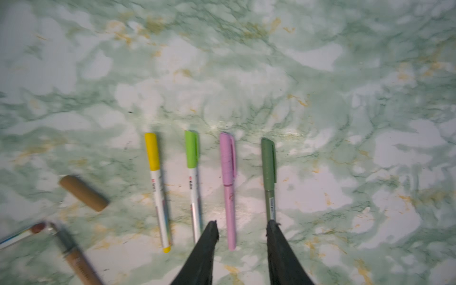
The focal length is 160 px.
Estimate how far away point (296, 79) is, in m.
0.187
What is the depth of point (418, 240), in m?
0.206
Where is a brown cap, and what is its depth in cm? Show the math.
Pixel: (70, 182)
Opposite edges: (63, 177), (104, 208)
Span in pixels = sqrt((104 - 63)**2 + (208 - 177)**2) = 51 px
Real span ~ 5.8 cm
Distance from the camera = focal length * real span / span in pixels = 160 * 5.8 / 51 = 18.2 cm
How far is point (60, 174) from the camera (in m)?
0.196
